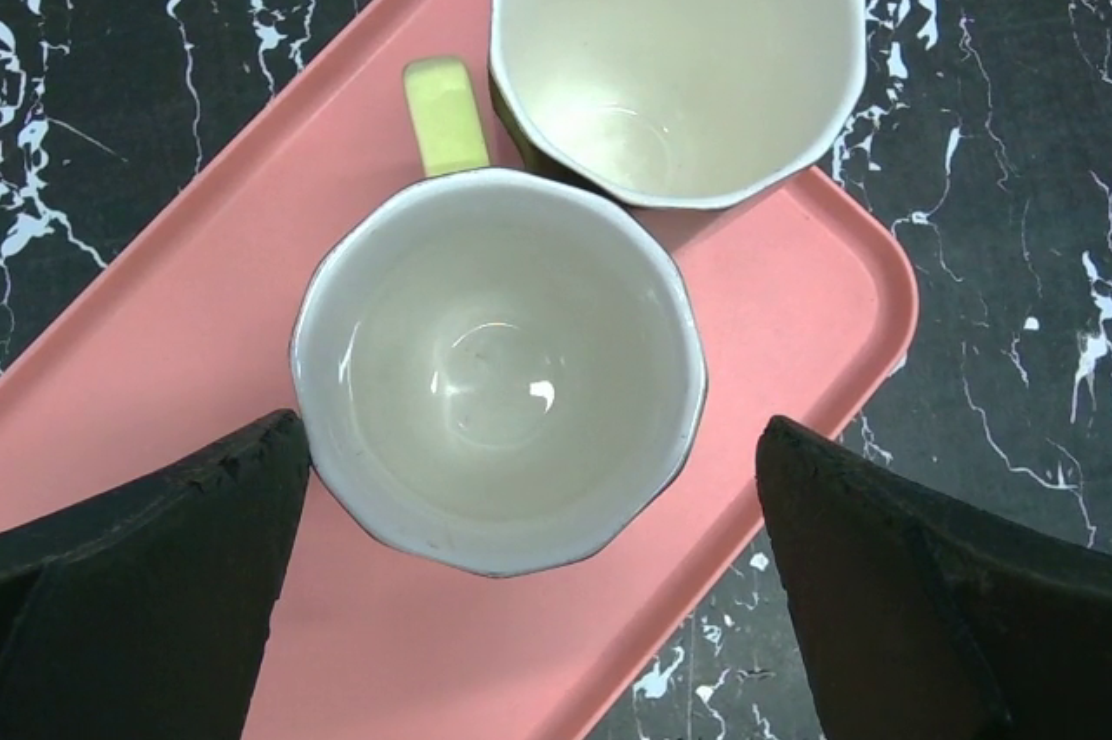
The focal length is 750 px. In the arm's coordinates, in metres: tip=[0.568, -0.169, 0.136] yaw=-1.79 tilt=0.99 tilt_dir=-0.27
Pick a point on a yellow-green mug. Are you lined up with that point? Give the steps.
Yellow-green mug: pixel (501, 372)
Going straight down, the gripper lands at: (529, 429)
Error right in the picture ≈ -0.006 m
Error up in the picture ≈ 0.011 m
Picture right, in the arm's axes = (cos(yaw), sin(yaw)) = (cos(-1.79), sin(-1.79)) = (-0.217, -0.976)
Picture up, in the arm's axes = (-sin(yaw), cos(yaw)) = (0.976, -0.217)
Move = error right × picture right + error up × picture up = -0.006 × (-0.217, -0.976) + 0.011 × (0.976, -0.217) = (0.012, 0.003) m
New position = tip + move = (0.568, -0.169) + (0.012, 0.003) = (0.580, -0.166) m
Length of the move = √(0.012² + 0.003²) = 0.012 m
Lined up (within 0.02 m)? 0.012 < 0.02, so yes
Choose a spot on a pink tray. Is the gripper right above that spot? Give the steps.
Pink tray: pixel (132, 386)
Going straight down, the gripper lands at: (529, 429)
Error right in the picture ≈ -0.128 m
Error up in the picture ≈ 0.013 m
Picture right, in the arm's axes = (cos(yaw), sin(yaw)) = (cos(-1.79), sin(-1.79)) = (-0.217, -0.976)
Picture up, in the arm's axes = (-sin(yaw), cos(yaw)) = (0.976, -0.217)
Move = error right × picture right + error up × picture up = -0.128 × (-0.217, -0.976) + 0.013 × (0.976, -0.217) = (0.040, 0.122) m
New position = tip + move = (0.568, -0.169) + (0.040, 0.122) = (0.608, -0.047) m
Length of the move = √(0.040² + 0.122²) = 0.128 m
Lined up (within 0.02 m)? 0.128 ≥ 0.02, so no
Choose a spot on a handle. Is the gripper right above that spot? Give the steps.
Handle: pixel (449, 117)
Going straight down, the gripper lands at: (529, 429)
Error right in the picture ≈ -0.017 m
Error up in the picture ≈ 0.069 m
Picture right, in the arm's axes = (cos(yaw), sin(yaw)) = (cos(-1.79), sin(-1.79)) = (-0.217, -0.976)
Picture up, in the arm's axes = (-sin(yaw), cos(yaw)) = (0.976, -0.217)
Move = error right × picture right + error up × picture up = -0.017 × (-0.217, -0.976) + 0.069 × (0.976, -0.217) = (0.071, 0.002) m
New position = tip + move = (0.568, -0.169) + (0.071, 0.002) = (0.639, -0.167) m
Length of the move = √(0.071² + 0.002²) = 0.071 m
Lined up (within 0.02 m)? 0.071 ≥ 0.02, so no
